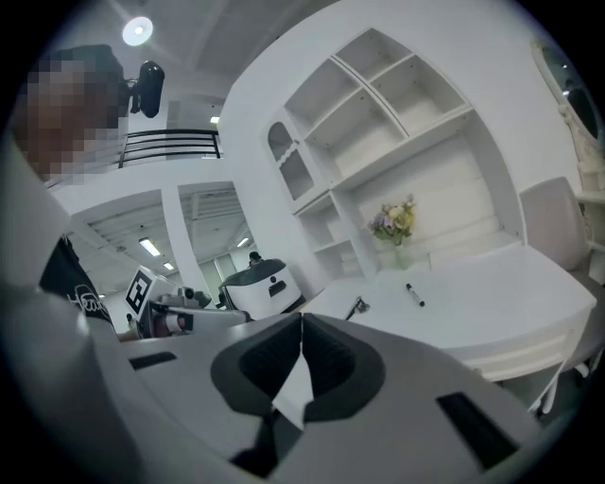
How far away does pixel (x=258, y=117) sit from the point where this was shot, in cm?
Looks like 118.3 centimeters.

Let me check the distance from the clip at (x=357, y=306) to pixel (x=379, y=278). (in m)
roughly 0.271 meters

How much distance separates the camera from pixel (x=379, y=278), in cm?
Roughly 66.4 centimeters.

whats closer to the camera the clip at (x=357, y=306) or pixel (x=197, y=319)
Should be pixel (x=197, y=319).

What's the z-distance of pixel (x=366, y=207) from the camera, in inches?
The depth is 31.4 inches.

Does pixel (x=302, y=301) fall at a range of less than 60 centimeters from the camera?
No

